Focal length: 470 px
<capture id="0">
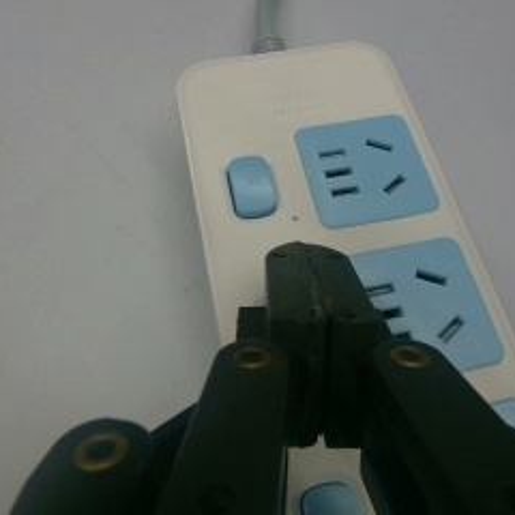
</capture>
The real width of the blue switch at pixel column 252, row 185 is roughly 1.2 cm.
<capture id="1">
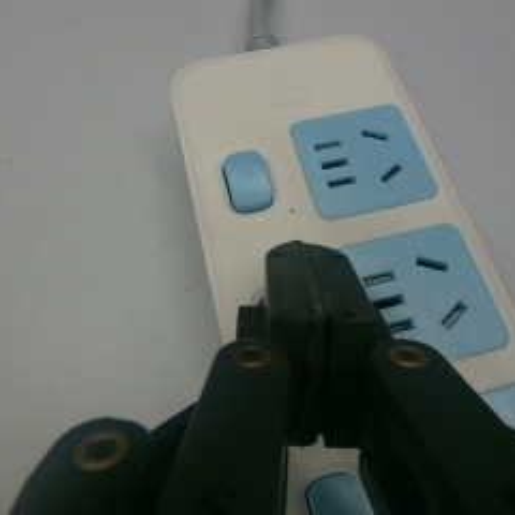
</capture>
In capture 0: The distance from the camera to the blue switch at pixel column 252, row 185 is 12.7 cm.
